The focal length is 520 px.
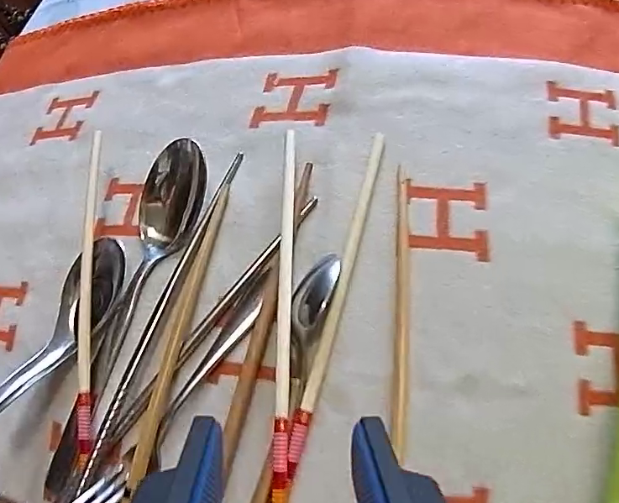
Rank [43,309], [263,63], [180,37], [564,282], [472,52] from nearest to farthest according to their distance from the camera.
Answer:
[564,282]
[43,309]
[472,52]
[263,63]
[180,37]

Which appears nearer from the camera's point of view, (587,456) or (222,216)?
(587,456)

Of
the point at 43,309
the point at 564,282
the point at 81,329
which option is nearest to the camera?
the point at 564,282

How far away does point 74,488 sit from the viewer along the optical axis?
0.722 ft

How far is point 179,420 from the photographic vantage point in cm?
23.1

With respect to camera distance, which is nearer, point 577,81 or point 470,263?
point 470,263

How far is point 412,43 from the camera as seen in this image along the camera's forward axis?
1.011ft

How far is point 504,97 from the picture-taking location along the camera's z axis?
27.9cm

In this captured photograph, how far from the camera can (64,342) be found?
0.256 metres

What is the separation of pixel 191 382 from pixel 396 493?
0.164 m

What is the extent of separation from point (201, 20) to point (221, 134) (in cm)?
12.3

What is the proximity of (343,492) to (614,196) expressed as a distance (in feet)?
0.672

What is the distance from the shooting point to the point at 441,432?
0.685ft

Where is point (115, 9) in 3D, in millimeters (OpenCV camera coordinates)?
(-165, -214, 390)

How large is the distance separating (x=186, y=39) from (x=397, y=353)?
0.888ft

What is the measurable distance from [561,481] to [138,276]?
232 millimetres

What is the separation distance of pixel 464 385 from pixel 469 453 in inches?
1.22

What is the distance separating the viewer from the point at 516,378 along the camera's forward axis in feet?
0.698

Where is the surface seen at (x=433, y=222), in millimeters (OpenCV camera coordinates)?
(62, -15, 252)

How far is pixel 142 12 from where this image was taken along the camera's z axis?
379 mm

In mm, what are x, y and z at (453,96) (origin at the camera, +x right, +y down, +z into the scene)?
(85, -92, 285)

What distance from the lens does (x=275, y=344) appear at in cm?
24.0

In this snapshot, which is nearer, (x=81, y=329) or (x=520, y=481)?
(x=520, y=481)
